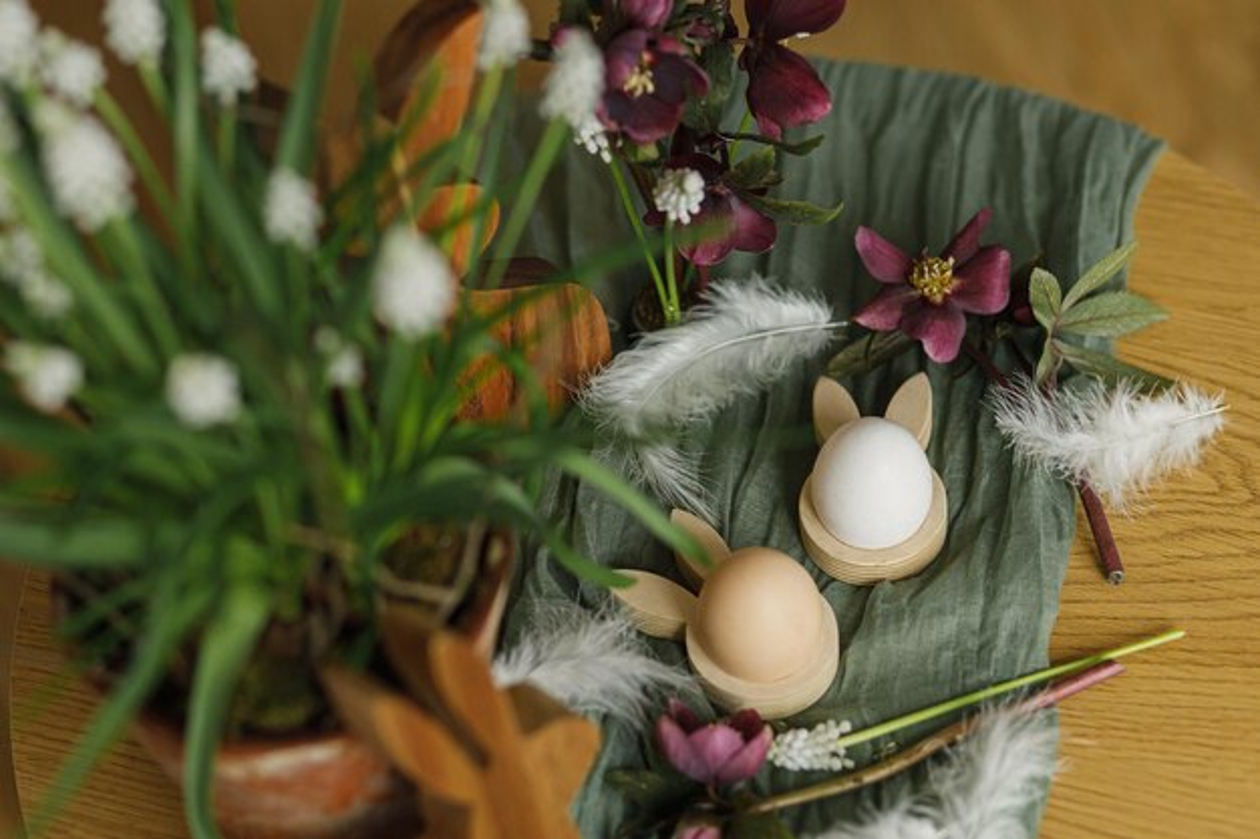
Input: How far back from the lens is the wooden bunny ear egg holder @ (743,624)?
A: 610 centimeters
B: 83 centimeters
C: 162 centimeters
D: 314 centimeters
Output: B
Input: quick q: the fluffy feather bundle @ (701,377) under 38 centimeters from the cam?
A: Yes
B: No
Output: B
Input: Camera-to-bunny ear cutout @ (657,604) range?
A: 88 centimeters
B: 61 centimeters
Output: A
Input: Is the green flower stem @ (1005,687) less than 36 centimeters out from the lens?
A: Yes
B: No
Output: B
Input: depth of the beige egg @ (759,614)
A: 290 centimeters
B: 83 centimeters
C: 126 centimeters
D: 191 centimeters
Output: B
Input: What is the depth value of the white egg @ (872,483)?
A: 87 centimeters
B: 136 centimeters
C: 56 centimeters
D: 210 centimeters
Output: A
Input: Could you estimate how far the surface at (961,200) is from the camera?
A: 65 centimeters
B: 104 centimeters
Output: B
